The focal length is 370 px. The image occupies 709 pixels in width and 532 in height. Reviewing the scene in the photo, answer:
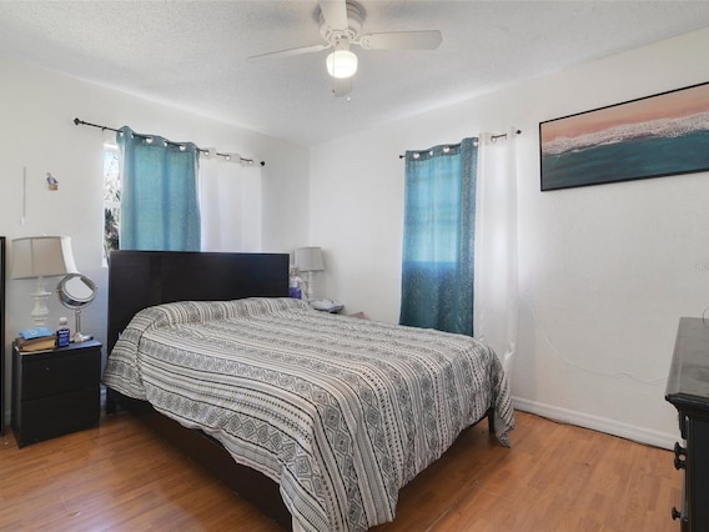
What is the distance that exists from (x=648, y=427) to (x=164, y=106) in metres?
4.57

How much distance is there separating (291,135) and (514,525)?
3986mm

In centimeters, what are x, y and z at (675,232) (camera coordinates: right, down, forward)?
(206, -21, 245)

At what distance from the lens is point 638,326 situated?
2568 mm

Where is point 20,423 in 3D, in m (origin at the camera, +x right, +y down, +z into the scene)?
(-2.12, 1.00, 2.24)

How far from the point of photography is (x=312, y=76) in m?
2.86

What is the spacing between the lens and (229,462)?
5.87ft

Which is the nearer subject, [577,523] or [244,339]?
[577,523]

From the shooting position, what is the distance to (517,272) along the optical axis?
3.06 metres

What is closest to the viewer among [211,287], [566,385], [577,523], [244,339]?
[577,523]

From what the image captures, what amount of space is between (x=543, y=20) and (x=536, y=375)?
248 cm

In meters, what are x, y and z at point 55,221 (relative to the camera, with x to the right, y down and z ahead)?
(-2.29, -0.34, 2.72)

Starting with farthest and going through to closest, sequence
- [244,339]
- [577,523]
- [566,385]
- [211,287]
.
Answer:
1. [211,287]
2. [566,385]
3. [244,339]
4. [577,523]

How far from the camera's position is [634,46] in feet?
8.40

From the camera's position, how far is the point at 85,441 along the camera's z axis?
2.35m

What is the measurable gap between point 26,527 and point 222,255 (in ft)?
7.51

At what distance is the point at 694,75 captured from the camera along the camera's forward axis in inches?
94.7

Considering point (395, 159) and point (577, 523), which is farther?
point (395, 159)

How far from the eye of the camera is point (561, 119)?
9.41 ft

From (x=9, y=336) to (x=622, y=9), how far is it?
4.47m

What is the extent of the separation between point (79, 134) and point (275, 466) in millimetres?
2977

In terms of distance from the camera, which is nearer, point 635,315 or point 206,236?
point 635,315

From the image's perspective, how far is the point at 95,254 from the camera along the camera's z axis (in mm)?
2926
